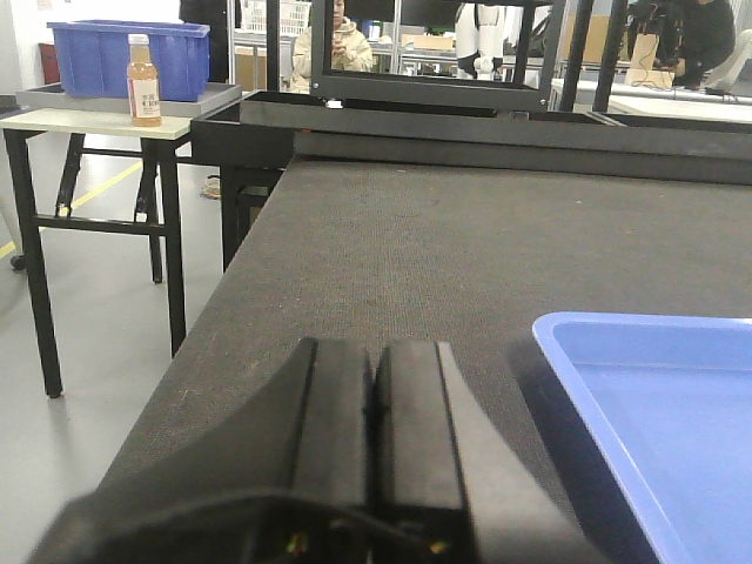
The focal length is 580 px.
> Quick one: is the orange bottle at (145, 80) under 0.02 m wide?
No
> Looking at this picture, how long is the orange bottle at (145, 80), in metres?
0.2
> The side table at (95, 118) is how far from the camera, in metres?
1.3
